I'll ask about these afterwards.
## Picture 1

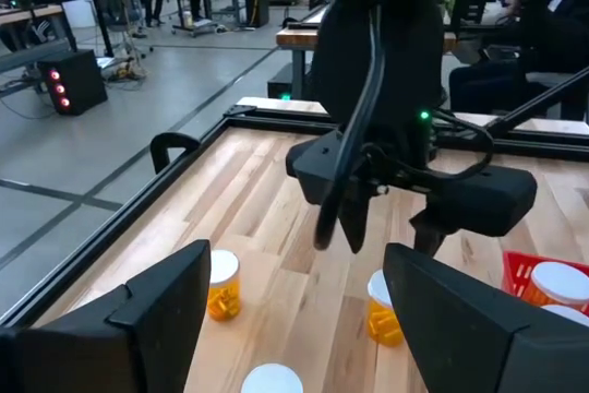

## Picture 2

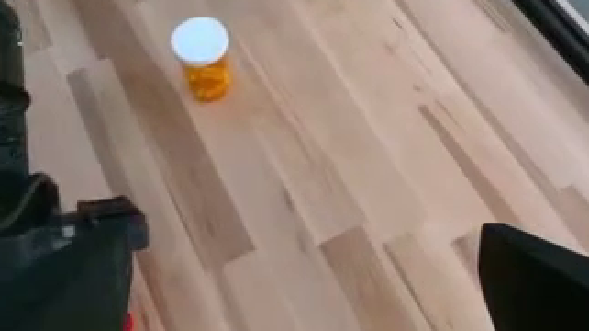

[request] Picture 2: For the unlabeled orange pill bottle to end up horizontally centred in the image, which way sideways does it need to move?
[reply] Right
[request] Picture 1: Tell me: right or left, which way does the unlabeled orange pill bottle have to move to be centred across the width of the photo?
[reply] Left
